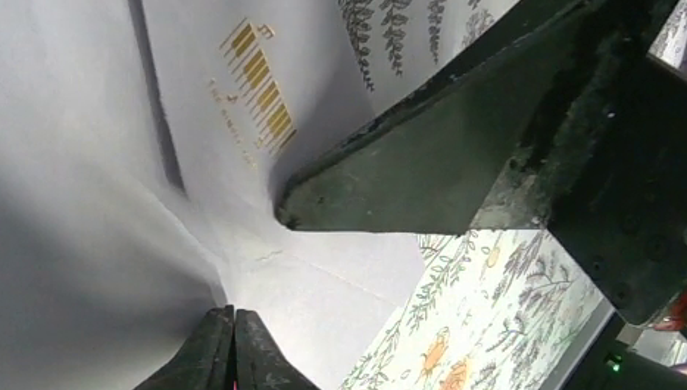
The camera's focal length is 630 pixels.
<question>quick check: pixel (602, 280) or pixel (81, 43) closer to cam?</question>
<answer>pixel (81, 43)</answer>
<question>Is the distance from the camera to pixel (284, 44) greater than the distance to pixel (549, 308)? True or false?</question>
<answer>False</answer>
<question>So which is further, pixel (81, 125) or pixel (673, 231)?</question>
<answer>pixel (673, 231)</answer>
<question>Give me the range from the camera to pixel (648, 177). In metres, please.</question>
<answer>0.157</answer>
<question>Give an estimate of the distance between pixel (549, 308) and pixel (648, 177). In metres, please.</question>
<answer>0.226</answer>
